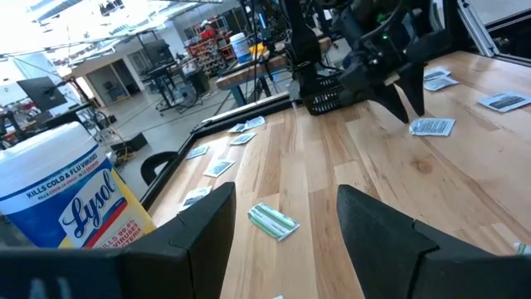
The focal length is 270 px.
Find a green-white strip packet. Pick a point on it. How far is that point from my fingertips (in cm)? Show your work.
Where the fingertips would meet: pixel (292, 198), depth ~ 11.0 cm
Green-white strip packet: pixel (272, 220), depth ~ 36.7 cm
Ahead = object depth - fingertip depth = 36.7 - 11.0 = 25.7 cm
Right of the fingertips ~ -0.3 cm
Down from the fingertips ~ 7.5 cm
Straight-line distance = sqrt(ahead**2 + right**2 + down**2) = sqrt(25.7**2 + (-0.3)**2 + 7.5**2) = 26.8 cm
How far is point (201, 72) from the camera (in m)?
4.730
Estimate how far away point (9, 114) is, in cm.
292.2
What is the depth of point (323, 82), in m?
0.691
